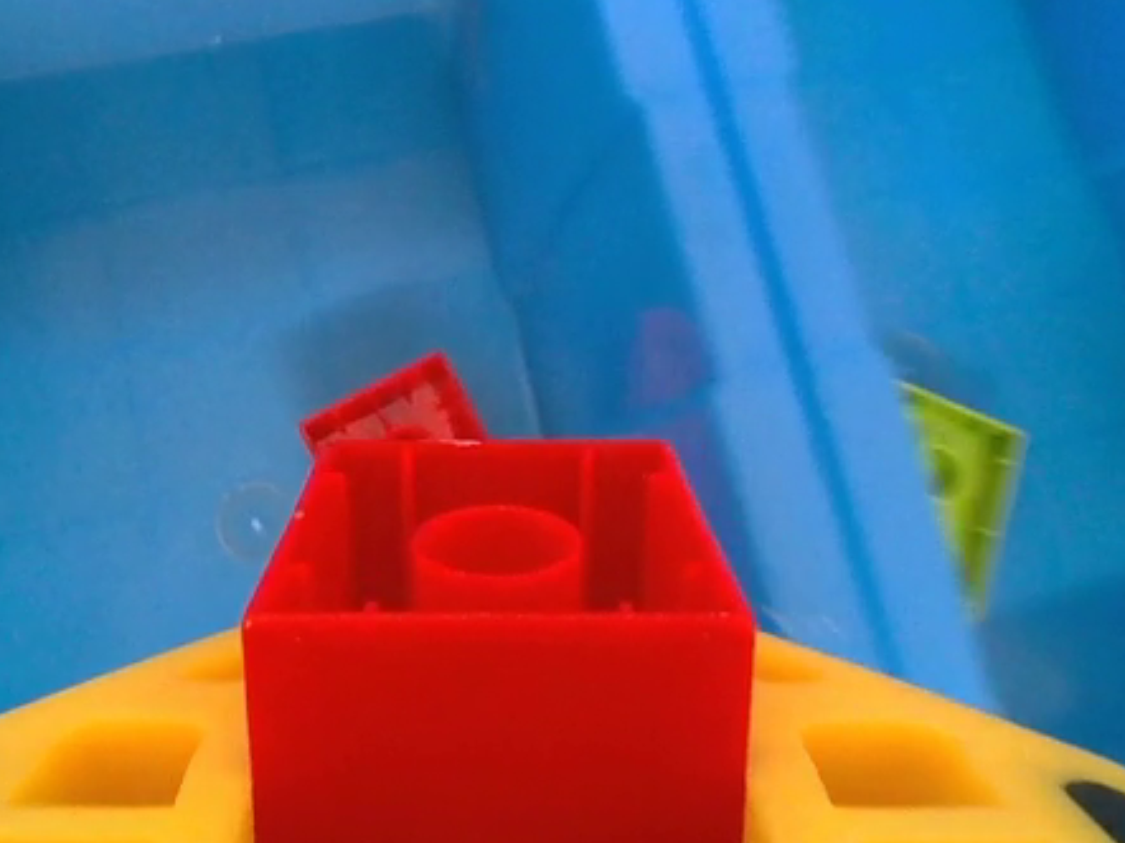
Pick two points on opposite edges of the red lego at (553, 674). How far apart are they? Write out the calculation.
Actual size: about 3.1 cm
Endpoints: (247, 674), (750, 674)
Size in pixels = 750 - 247 = 503 px
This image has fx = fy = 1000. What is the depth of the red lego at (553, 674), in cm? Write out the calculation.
Distance = focal length * actual size / size in pixels = 1000 * 3.1 / 503 = 6.2 cm
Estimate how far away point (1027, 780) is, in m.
0.063
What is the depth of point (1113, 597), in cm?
22.6
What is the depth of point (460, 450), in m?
0.088
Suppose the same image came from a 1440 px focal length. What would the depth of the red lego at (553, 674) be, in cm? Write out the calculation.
Distance = focal length * actual size / size in pixels = 1440 * 3.1 / 503 = 8.9 cm
